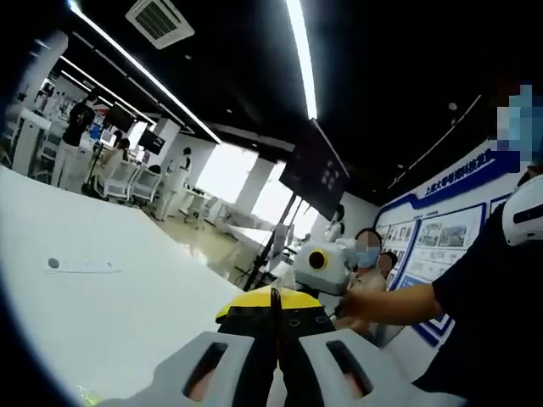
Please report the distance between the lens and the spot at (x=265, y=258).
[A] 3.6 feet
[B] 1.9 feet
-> A
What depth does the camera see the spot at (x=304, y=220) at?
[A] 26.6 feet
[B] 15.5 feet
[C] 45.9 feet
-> B
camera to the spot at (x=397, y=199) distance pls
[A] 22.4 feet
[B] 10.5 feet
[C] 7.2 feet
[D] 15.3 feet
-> B
